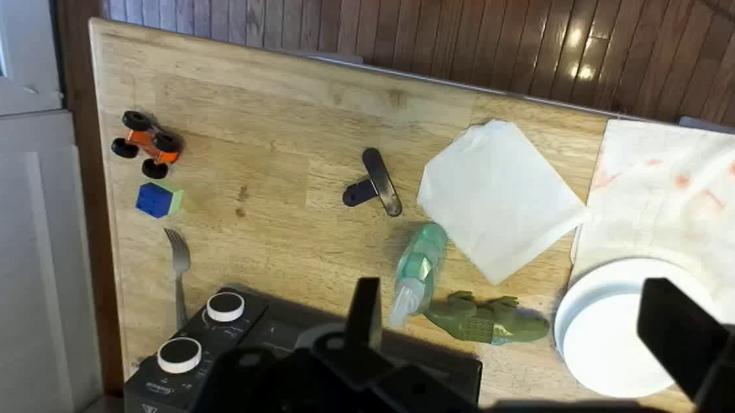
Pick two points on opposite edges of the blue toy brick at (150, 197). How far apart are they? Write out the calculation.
Actual span ≈ 4.3 cm
Edges: (138, 192), (169, 207)
Span in the image = √((169 − 138)² + (207 − 192)²) = 34 px
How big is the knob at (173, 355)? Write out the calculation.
Actual span ≈ 4.3 cm
Edges: (157, 355), (200, 355)
Span in the image = 200 − 157 = 43 px
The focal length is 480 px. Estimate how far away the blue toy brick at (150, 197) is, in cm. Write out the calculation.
Depth = focal length × actual span / span in the image = 480 × 4.3 / 34 = 60.7 cm
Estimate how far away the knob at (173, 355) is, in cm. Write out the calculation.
Depth = focal length × actual span / span in the image = 480 × 4.3 / 43 = 48.0 cm
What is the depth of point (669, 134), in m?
0.489
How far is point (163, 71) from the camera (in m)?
0.577
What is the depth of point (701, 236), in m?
0.517
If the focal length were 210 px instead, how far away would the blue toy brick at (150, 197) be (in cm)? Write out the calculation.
Depth = focal length × actual span / span in the image = 210 × 4.3 / 34 = 26.6 cm
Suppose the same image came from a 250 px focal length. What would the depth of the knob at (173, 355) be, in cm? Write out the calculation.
Depth = focal length × actual span / span in the image = 250 × 4.3 / 43 = 25.0 cm
